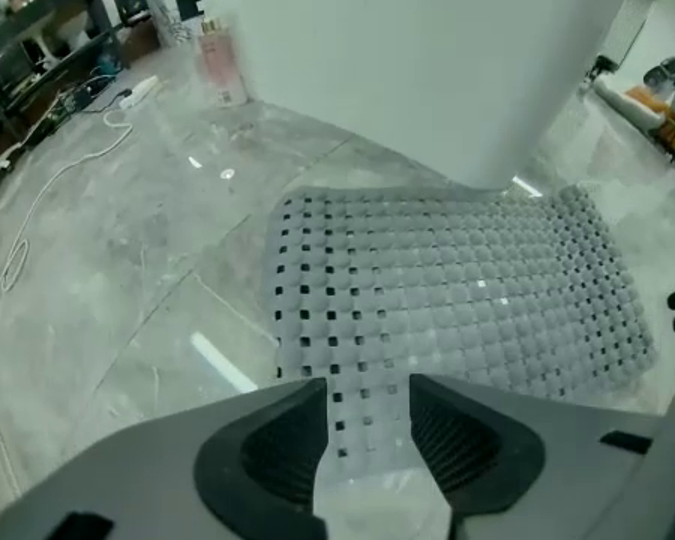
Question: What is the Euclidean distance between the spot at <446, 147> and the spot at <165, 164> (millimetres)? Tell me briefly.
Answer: It's about 540 millimetres.

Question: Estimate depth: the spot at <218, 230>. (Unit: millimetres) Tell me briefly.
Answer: 315 millimetres or so.

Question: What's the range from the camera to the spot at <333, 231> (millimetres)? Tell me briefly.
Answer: It's 304 millimetres away.

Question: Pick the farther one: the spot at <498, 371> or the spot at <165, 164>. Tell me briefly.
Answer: The farther one is the spot at <165, 164>.

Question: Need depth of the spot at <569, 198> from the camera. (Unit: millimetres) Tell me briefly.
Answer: About 342 millimetres from the camera.

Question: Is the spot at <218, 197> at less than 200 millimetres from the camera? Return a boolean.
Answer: false

